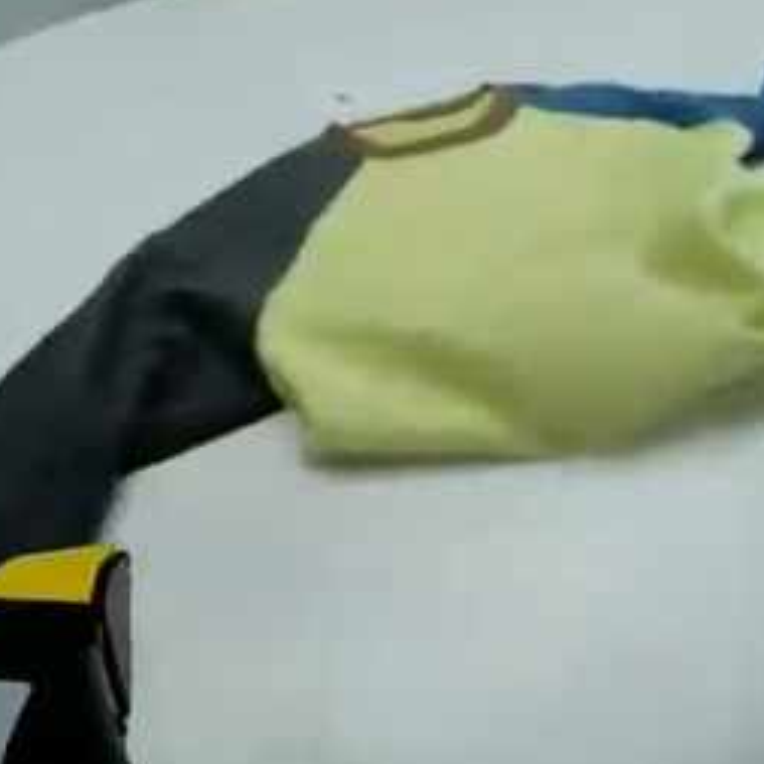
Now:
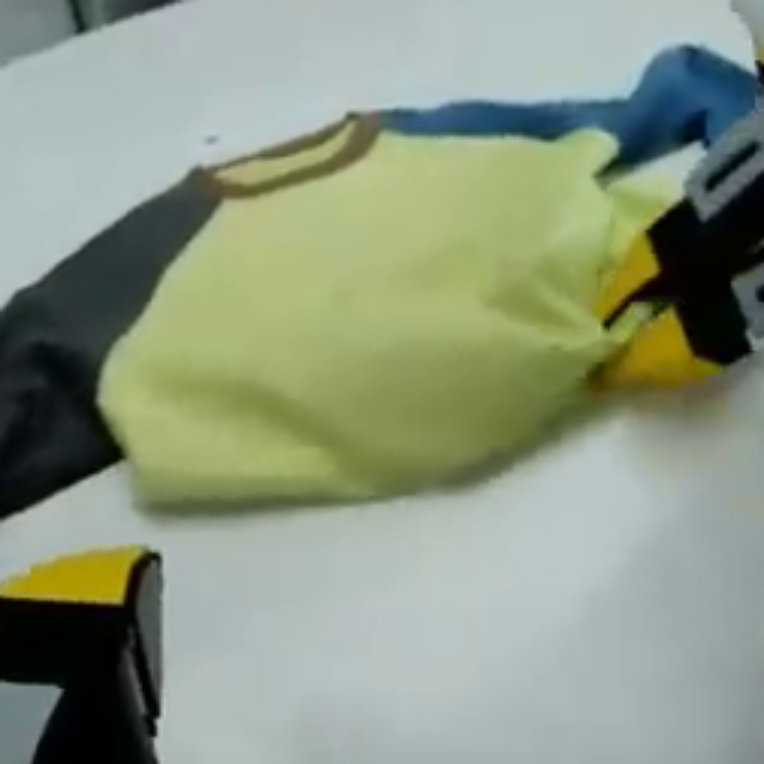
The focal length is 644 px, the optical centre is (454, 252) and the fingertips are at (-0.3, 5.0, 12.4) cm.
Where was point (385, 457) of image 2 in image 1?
[561, 419]
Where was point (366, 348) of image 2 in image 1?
[529, 314]
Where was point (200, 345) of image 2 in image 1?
[356, 301]
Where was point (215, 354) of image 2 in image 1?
[373, 311]
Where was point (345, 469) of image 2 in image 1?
[517, 430]
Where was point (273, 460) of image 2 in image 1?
[445, 418]
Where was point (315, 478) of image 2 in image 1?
[488, 437]
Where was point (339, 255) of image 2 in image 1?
[492, 223]
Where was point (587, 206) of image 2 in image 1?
[738, 197]
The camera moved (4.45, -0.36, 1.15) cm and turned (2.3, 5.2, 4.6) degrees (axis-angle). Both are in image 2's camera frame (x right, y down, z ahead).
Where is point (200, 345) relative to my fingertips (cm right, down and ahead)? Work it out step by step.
In image 1: (356, 301)
Lens distortion: too large to triangulate
Estimated depth ≈ 24.3 cm
Right of the camera ≈ -10.2 cm
Down from the camera ≈ 3.7 cm
Offset = (right, down, depth) - fingertips = (-10.2, 3.7, 24.3) - (-0.3, 5.0, 12.4) = (-9.9, -1.3, 11.9) cm
Would the fingertips close on that exact spot? no
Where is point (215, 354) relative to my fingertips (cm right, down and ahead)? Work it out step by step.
In image 1: (373, 311)
Lens distortion: too large to triangulate
Estimated depth ≈ 23.3 cm
Right of the camera ≈ -9.2 cm
Down from the camera ≈ 3.9 cm
Offset = (right, down, depth) - fingertips = (-9.2, 3.9, 23.3) - (-0.3, 5.0, 12.4) = (-8.9, -1.1, 10.9) cm
Would the fingertips close on that exact spot? no
